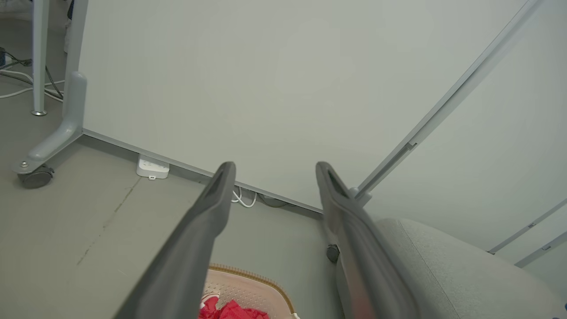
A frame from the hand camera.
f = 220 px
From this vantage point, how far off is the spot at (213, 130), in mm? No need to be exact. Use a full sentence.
The distance between the camera and the spot at (213, 130) comes out to 668 mm.
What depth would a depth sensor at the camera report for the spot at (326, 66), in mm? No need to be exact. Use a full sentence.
The spot at (326, 66) sits 599 mm from the camera.
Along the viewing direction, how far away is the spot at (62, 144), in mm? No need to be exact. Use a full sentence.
The spot at (62, 144) is at a depth of 556 mm.
